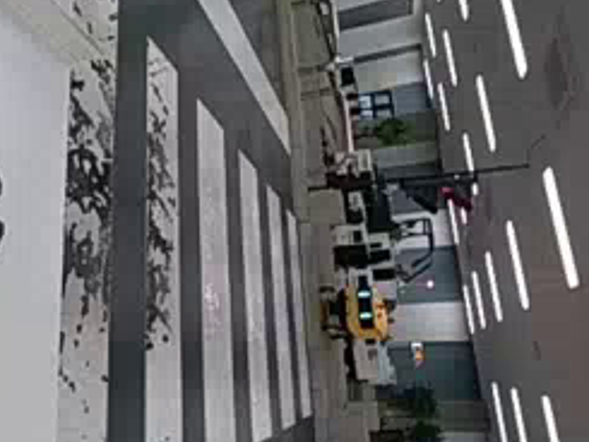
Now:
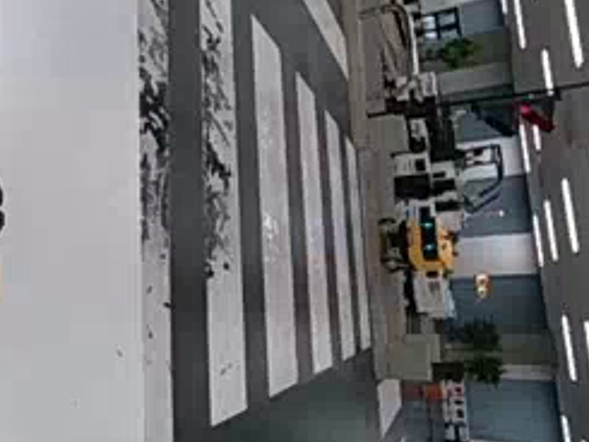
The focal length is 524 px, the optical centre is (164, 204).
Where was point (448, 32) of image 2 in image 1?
[382, 111]
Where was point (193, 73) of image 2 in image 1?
[139, 154]
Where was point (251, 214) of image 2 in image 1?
[191, 287]
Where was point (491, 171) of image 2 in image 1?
[423, 242]
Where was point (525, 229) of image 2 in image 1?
[456, 297]
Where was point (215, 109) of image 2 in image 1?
[159, 187]
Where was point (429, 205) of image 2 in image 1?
[366, 273]
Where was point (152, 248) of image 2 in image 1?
[90, 323]
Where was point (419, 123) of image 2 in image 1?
[356, 196]
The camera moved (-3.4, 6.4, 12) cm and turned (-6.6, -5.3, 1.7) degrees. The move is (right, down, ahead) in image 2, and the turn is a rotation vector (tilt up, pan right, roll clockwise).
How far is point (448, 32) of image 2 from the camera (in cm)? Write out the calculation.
Same point in image 1: (382, 111)
Lens distortion: small
With the camera's turn undone = (382, 111) rotated by (6.6, 5.3, -1.7) degrees = (445, 34)
Shift in x = 445 − 448 = -3 px, too small to triangulate
Estimated depth ≈ 1153.4 cm
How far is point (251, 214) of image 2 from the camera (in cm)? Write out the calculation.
Same point in image 1: (191, 287)
Lens distortion: small
With the camera's turn undone = (191, 287) rotated by (6.6, 5.3, -1.7) degrees = (241, 225)
Shift in y = 225 − 214 = 11 px
Pixels from centre = 225 − 204 = 21 px
Depth = (focal length × move down − pixels from centre × move ahead) ÷ shift = (524 × 6.4 − 21 × 12) ÷ 11 = (3353.6 − 252) ÷ 11 = 3101.6 ÷ 11 = 282.0 cm
